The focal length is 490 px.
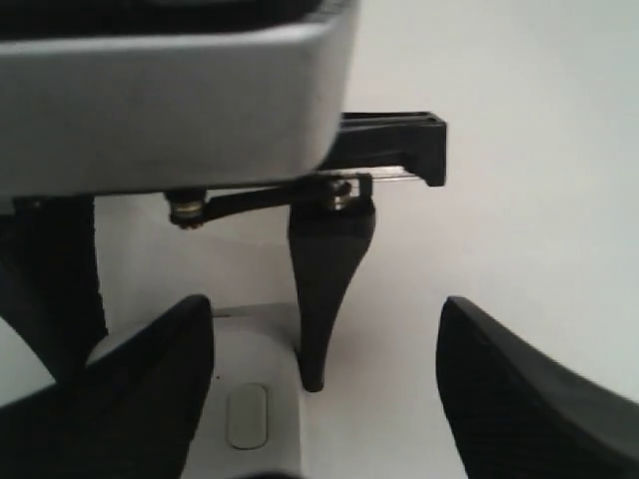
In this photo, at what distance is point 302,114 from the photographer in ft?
0.20

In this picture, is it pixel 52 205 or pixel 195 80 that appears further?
pixel 52 205

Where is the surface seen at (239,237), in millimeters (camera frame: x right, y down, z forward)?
(-35, 8, 216)

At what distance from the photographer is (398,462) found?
16.9 cm

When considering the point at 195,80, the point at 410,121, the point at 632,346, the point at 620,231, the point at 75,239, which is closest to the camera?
the point at 195,80

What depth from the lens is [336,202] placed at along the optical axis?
0.444ft

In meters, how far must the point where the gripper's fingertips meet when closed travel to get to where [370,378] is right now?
0.07

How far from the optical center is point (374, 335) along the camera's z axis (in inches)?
7.53

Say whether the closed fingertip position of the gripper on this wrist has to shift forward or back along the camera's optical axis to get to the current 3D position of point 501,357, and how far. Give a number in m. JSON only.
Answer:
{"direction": "back", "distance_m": 0.033}

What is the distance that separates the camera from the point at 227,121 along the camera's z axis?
0.06 meters

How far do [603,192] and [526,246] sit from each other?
47 mm

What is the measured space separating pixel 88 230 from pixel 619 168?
0.23 metres

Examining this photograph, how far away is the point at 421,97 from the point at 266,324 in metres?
0.15

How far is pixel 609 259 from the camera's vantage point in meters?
0.20

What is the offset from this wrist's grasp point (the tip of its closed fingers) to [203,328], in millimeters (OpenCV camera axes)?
(-27, -9, -9)

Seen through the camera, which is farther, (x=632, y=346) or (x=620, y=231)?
(x=620, y=231)

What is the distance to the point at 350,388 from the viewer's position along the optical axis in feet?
0.59

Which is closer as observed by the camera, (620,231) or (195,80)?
(195,80)

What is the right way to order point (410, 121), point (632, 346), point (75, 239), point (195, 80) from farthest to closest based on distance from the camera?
point (632, 346) → point (75, 239) → point (410, 121) → point (195, 80)

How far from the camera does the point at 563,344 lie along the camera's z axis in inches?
7.39

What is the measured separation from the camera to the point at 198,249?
0.21 meters

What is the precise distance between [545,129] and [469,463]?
18.6 cm

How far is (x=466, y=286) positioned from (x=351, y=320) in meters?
0.05

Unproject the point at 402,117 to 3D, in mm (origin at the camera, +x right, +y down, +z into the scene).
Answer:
(25, -30, 145)

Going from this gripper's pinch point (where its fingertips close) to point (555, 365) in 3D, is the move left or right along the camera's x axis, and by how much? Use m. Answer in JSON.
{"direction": "right", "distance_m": 0.039}

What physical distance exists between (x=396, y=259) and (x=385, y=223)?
0.02 m

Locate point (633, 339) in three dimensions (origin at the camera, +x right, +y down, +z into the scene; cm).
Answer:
(11.9, 4.6, 18.8)
